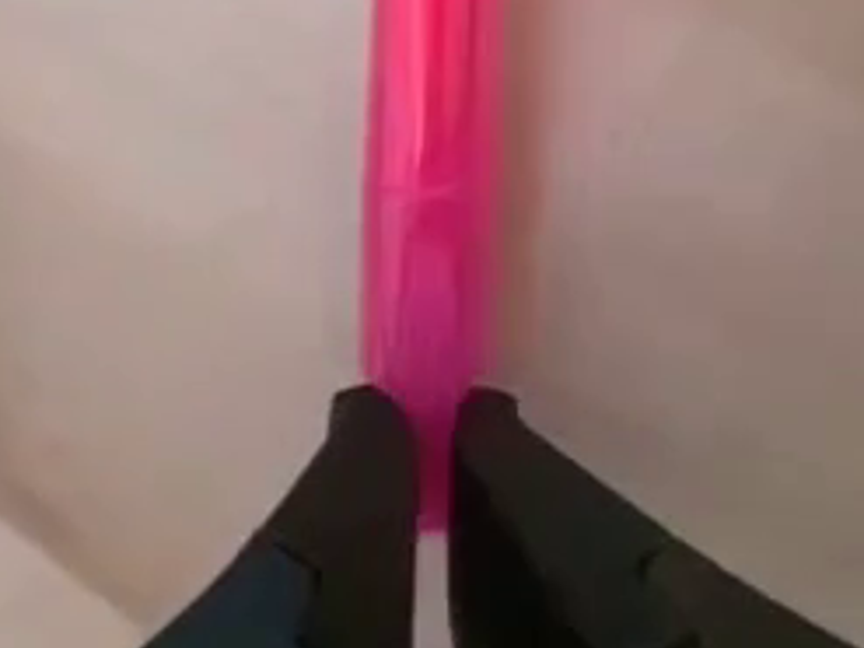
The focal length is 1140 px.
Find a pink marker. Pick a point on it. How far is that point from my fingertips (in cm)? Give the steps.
Where the fingertips would meet: pixel (436, 459), depth: about 11.0 cm
Pink marker: pixel (435, 57), depth: about 10.2 cm
Forward = object depth - fingertip depth = 10.2 - 11.0 = -0.8 cm
Right of the fingertips: about -0.1 cm
Down from the fingertips: about -3.7 cm
Total distance = sqrt(forward^2 + right^2 + down^2) = sqrt((-0.8)^2 + (-0.1)^2 + (-3.7)^2) = 3.8 cm
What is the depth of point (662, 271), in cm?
10.5
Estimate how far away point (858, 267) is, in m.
0.10
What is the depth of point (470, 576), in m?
0.09
